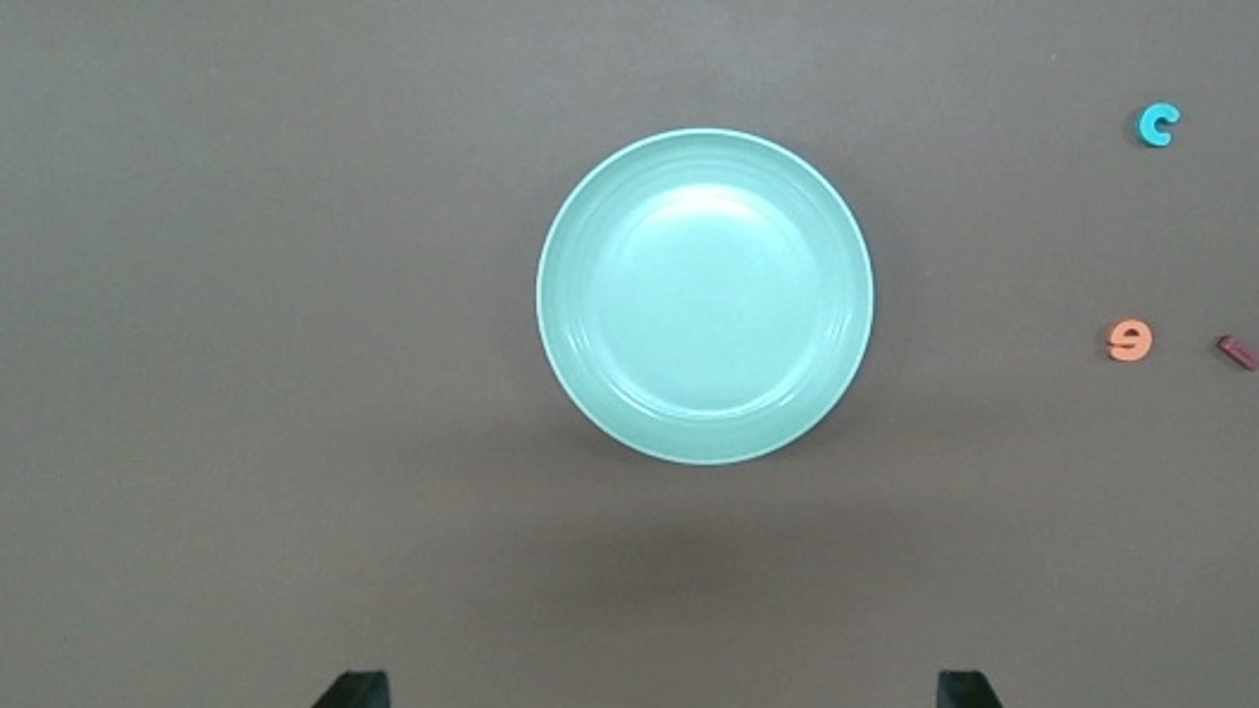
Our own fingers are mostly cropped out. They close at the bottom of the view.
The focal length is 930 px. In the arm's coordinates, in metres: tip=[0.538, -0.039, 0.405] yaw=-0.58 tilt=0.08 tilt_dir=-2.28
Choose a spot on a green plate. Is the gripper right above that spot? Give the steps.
Green plate: pixel (704, 270)
Spot straight below the gripper: (715, 333)
Offset right in the image ≈ -0.006 m
Offset up in the image ≈ 0.038 m
Image right, in the arm's axes = (cos(yaw), sin(yaw)) = (cos(-0.58), sin(-0.58)) = (0.836, -0.548)
Image up, in the arm's axes = (-sin(yaw), cos(yaw)) = (0.548, 0.836)
Move = offset right × image right + offset up × image up = -0.006 × (0.836, -0.548) + 0.038 × (0.548, 0.836) = (0.016, 0.035) m
Target = tip + move = (0.538, -0.039) + (0.016, 0.035) = (0.554, -0.004) m
Length of the move = √(0.016² + 0.035²) = 0.038 m
Lined up (within 0.02 m)? 0.038 ≥ 0.02, so no
